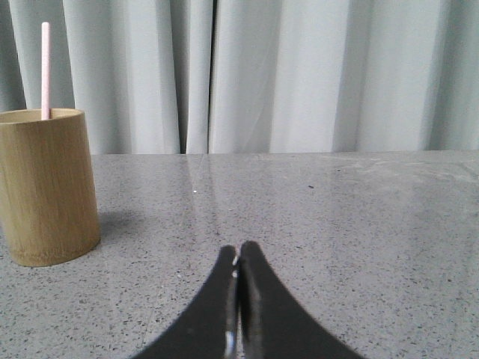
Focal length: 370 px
**how much further forward from the gripper tips to the bamboo cylinder located at (47, 196)
Answer in centimeters. Round it.**
The bamboo cylinder located at (47, 196): 18cm.

**Relative to my fingertips, how far to the side is the bamboo cylinder located at (47, 196) in centimeters? Round it.**
Looks like 16cm left.

